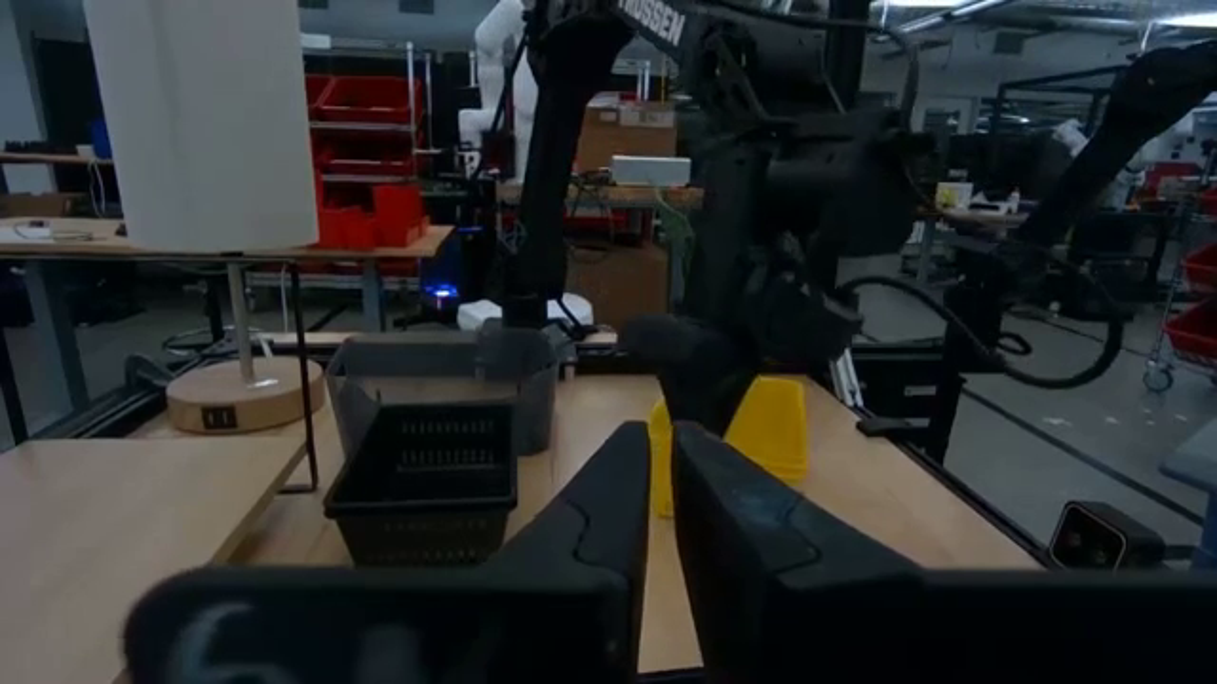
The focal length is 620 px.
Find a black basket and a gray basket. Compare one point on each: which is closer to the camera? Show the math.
Black basket: at (411, 504), depth ~ 36.9 cm
Gray basket: at (449, 367), depth ~ 72.3 cm
Depths: 36.9 < 72.3
Answer: black basket
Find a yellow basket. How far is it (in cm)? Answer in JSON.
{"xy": [767, 434], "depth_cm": 55.1}
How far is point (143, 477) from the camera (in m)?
0.431
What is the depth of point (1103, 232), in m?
3.742
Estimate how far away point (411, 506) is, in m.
0.368
